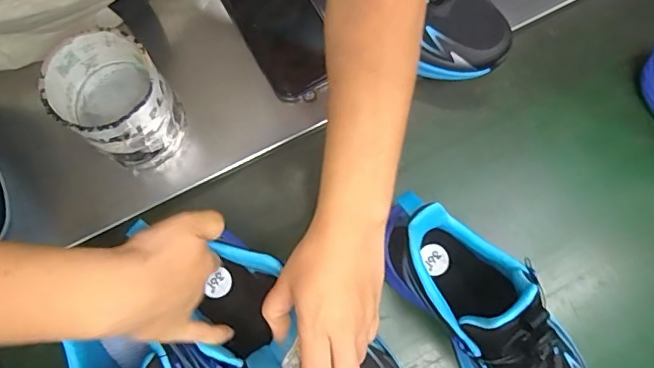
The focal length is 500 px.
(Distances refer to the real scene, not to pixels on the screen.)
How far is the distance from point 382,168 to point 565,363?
242mm

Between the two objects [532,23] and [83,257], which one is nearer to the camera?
[83,257]

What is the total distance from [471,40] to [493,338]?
0.830 feet

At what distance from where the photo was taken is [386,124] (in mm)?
324

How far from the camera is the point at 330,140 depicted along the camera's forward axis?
33.2 cm

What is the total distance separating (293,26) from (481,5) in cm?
17.7

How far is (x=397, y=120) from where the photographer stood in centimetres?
32.6

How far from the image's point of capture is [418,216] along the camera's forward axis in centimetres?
38.8

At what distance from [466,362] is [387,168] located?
0.223 metres

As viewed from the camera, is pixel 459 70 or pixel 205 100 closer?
pixel 459 70

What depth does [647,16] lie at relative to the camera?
0.557 meters

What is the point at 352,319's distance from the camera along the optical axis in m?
0.332

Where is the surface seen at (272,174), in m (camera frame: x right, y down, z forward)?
(-0.053, -0.010, 0.485)

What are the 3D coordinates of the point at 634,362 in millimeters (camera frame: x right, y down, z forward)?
(279, 161, 489)

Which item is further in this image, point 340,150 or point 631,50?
point 631,50

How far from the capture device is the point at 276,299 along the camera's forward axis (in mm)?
360

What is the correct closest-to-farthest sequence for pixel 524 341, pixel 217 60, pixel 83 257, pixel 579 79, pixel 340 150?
pixel 83 257
pixel 340 150
pixel 524 341
pixel 579 79
pixel 217 60

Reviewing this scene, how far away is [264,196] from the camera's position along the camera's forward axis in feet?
1.577

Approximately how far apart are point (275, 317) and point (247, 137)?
328 mm

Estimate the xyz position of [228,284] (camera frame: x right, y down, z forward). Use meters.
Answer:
(-0.088, 0.088, 0.446)

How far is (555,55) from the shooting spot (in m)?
0.531

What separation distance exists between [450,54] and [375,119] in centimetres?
17.4

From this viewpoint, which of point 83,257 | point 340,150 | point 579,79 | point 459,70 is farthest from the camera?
point 579,79
